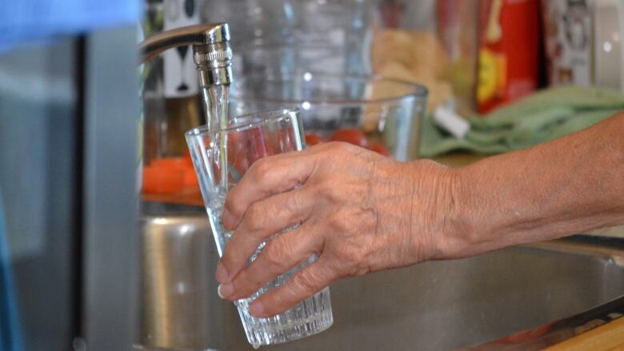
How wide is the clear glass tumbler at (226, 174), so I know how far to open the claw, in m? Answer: Close to 0.073 m.
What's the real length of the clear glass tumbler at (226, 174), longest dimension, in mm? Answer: 140 mm, roughly.
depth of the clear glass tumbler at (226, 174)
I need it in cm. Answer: 95.0 cm, roughly.
